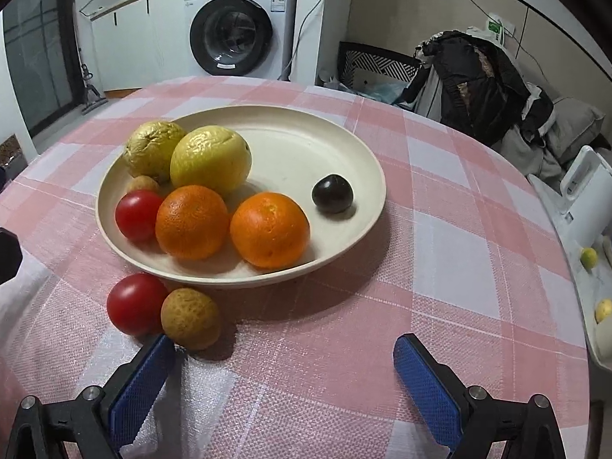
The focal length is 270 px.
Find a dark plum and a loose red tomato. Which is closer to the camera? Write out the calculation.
Dark plum: pixel (332, 193), depth ≈ 15.6 cm
Loose red tomato: pixel (136, 304), depth ≈ 10.4 cm
Comparison: 10.4 < 15.6
Closer: loose red tomato
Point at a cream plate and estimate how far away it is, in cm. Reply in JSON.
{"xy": [359, 154], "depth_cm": 18.6}
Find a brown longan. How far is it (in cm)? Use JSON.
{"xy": [191, 318], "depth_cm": 10.2}
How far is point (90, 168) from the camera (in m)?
0.205
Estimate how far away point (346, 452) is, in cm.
9.2
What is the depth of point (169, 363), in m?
0.104
